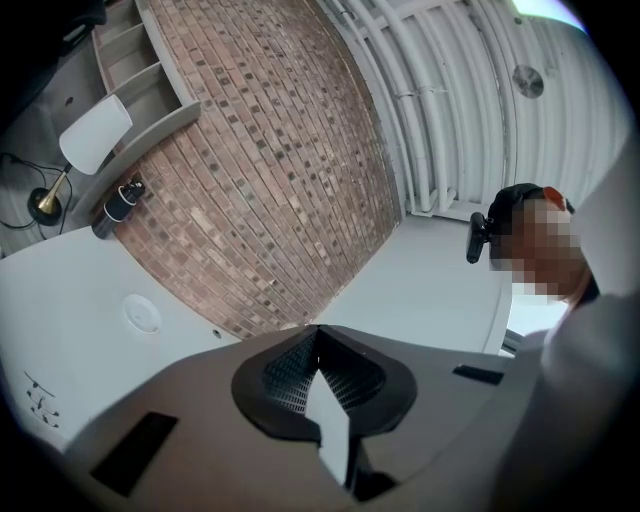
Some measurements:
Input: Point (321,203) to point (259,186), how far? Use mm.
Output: ~372 mm
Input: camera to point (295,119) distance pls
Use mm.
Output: ~627 mm
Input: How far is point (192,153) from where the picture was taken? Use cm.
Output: ~43.5 cm
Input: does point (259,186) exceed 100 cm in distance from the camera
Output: No
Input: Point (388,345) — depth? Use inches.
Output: ~2.8 in
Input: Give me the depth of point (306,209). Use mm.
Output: ~828 mm
